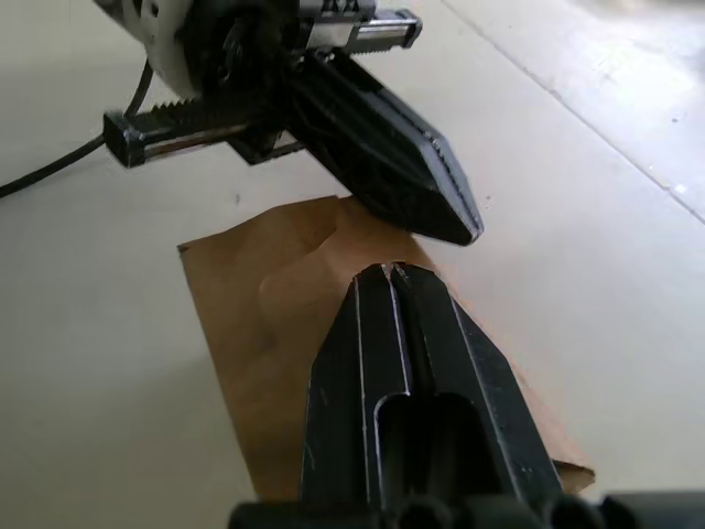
- nearer the camera? the spot at pixel (x=28, y=194) or the spot at pixel (x=426, y=230)
Format: JSON
- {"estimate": "spot at pixel (x=426, y=230)"}
- nearer the camera? the spot at pixel (x=213, y=274) or the spot at pixel (x=522, y=407)
Format: JSON
- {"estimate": "spot at pixel (x=522, y=407)"}
- nearer the camera? the spot at pixel (x=579, y=475) or the spot at pixel (x=294, y=252)
Format: JSON
- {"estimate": "spot at pixel (x=579, y=475)"}
- If I'm looking through this camera, how far away is the spot at pixel (x=237, y=38)? Answer in inches. Format: JSON
- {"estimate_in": 4.9}
- What is the true 3D distance from the spot at pixel (x=213, y=274) to the spot at pixel (x=294, y=252)? Answer in inches. Format: JSON
- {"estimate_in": 0.9}
